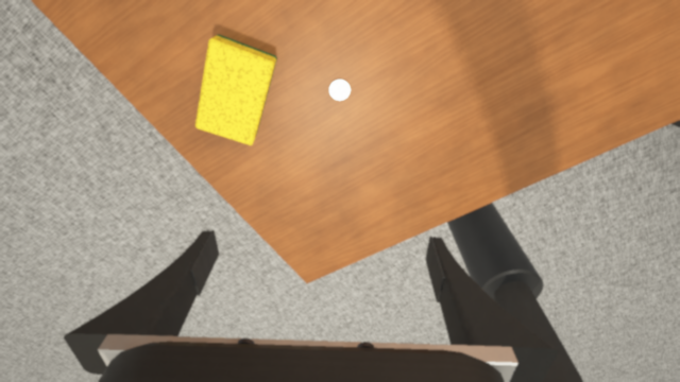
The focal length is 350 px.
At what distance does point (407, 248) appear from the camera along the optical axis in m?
1.408

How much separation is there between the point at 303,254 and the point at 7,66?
1.132m

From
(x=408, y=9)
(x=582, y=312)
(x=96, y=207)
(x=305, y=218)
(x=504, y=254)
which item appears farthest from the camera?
(x=582, y=312)

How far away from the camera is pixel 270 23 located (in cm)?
32.2

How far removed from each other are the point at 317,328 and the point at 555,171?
1.498 metres

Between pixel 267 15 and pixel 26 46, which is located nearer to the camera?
pixel 267 15

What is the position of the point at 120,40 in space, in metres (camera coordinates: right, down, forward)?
(-0.207, -0.142, 0.329)

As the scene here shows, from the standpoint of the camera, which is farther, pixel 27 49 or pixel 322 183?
pixel 27 49

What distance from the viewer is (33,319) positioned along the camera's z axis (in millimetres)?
1633

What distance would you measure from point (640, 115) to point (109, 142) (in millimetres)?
1318

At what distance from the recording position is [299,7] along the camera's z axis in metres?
0.315

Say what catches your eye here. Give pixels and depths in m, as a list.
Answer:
- coin (339, 89): 0.354 m
- sponge (234, 89): 0.330 m

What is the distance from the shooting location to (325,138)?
0.386 meters

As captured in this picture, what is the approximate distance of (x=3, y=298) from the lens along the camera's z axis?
60.98 inches

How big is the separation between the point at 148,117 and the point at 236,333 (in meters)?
1.577

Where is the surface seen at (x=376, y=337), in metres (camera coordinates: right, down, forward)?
(0.183, 0.734, 1.738)

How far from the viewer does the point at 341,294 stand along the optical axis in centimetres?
155.6

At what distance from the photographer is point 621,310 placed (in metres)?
1.638
